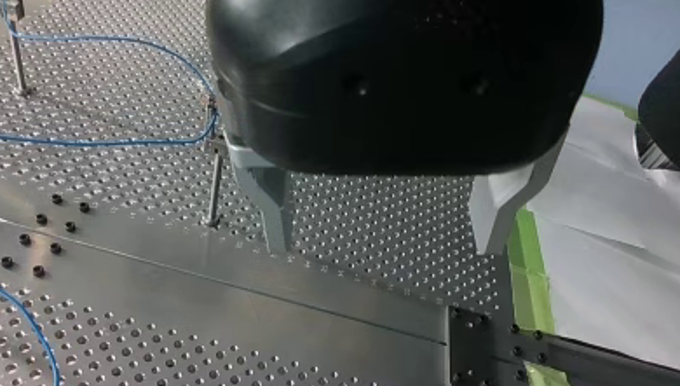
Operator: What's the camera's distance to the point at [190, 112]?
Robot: 0.737 m.
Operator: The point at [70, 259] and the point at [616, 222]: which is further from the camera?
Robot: The point at [616, 222].
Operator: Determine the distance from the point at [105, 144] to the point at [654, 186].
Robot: 0.873 m.
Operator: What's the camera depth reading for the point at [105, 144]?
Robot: 0.652 m.
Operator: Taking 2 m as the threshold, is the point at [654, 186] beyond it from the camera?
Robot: No.
